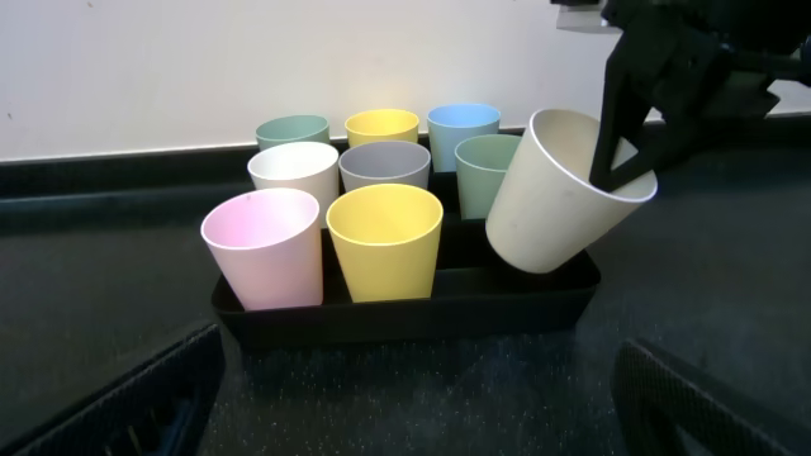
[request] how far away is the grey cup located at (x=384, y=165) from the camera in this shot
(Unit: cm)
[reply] ~35.9 centimetres
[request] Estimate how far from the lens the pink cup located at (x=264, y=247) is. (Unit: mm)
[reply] ~234 millimetres
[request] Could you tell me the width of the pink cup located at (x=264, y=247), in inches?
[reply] ~2.6 inches
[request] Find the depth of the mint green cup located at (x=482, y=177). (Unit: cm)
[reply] ~31.2 centimetres
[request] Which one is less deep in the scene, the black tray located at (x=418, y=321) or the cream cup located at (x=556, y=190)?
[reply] The cream cup
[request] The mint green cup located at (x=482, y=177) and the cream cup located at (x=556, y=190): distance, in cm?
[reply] ~10.1 centimetres
